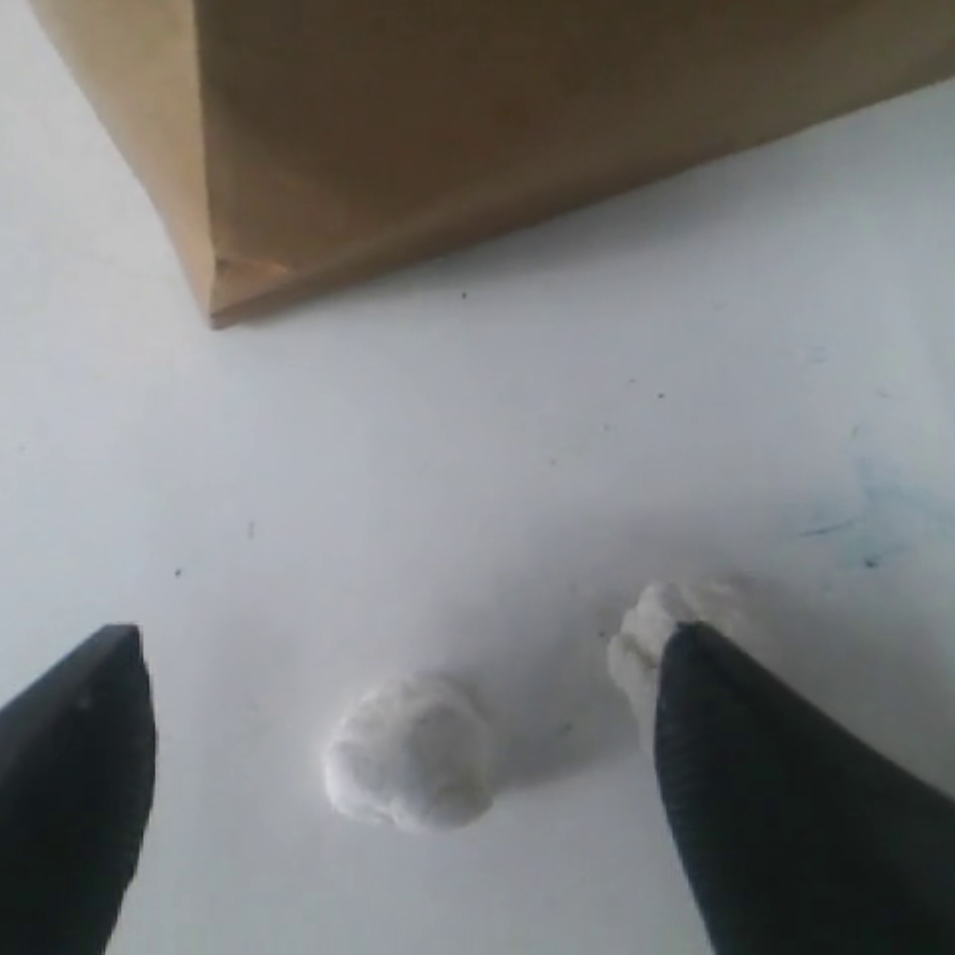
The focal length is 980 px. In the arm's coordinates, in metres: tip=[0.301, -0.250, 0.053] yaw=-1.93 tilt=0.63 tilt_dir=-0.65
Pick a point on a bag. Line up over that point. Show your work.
Bag: at (315, 144)
Going straight down, the gripper lands at: (369, 691)
Error right in the picture ≈ -0.015 m
Error up in the picture ≈ 0.063 m
Picture right, in the arm's axes = (cos(yaw), sin(yaw)) = (cos(-1.93), sin(-1.93)) = (-0.352, -0.936)
Picture up, in the arm's axes = (-sin(yaw), cos(yaw)) = (0.936, -0.352)
Move = error right · picture right + error up · picture up = -0.015 · (-0.352, -0.936) + 0.063 · (0.936, -0.352) = (0.064, -0.008) m
Target = tip + move = (0.301, -0.250) + (0.064, -0.008) = (0.365, -0.258) m
Distance to move = √(0.064² + (-0.008)²) = 0.064 m
Lined up before moving (within 0.02 m)? 0.064 ≥ 0.02, so no
